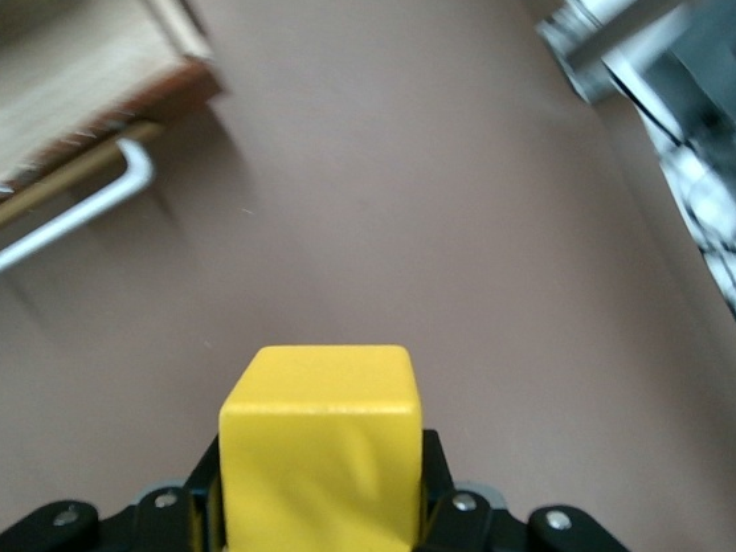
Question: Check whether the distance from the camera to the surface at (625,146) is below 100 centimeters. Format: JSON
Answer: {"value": true}

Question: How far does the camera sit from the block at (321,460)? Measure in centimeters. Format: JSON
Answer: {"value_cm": 14.0}

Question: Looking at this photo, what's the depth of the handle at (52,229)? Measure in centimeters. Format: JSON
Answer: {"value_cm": 37.2}

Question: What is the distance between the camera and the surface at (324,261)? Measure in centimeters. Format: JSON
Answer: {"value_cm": 53.8}

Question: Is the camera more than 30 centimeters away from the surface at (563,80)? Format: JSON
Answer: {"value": true}

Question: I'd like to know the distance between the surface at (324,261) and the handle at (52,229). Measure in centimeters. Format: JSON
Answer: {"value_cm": 25.1}

